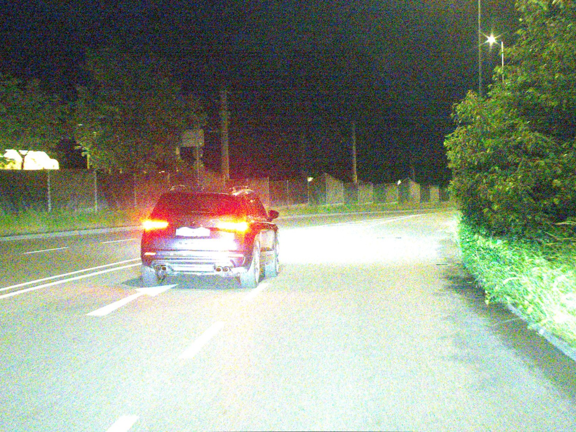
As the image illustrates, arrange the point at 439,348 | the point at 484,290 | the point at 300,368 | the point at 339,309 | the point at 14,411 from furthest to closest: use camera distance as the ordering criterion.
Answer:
the point at 484,290 > the point at 339,309 > the point at 439,348 > the point at 300,368 > the point at 14,411

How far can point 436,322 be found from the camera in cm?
1494

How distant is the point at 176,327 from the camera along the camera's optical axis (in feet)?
45.5

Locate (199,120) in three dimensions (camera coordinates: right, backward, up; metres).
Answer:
(-3.74, -52.35, 4.02)

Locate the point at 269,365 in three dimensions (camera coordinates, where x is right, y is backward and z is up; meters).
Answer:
(-0.16, -10.90, -1.31)

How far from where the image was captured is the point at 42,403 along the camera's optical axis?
8.82 m

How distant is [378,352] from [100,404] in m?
3.91

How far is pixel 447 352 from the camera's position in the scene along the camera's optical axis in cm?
1203

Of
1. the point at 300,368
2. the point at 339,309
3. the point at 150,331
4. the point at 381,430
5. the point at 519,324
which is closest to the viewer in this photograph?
the point at 381,430

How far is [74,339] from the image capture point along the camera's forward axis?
12.5 m

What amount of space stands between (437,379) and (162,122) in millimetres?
40823

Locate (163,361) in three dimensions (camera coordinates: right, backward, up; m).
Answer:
(-1.11, -11.09, -1.29)

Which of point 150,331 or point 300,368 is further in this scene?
point 150,331

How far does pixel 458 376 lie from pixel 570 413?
1844 millimetres

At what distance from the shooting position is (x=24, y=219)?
3768cm

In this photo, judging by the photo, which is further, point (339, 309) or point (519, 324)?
point (339, 309)

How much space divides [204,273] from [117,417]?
9865mm

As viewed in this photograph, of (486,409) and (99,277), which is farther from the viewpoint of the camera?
(99,277)

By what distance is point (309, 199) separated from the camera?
77208 mm

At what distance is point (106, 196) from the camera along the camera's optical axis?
1905 inches

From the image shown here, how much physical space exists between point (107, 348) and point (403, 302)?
6522mm

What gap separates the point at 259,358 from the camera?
37.7ft

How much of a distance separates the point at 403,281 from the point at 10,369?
1214 centimetres
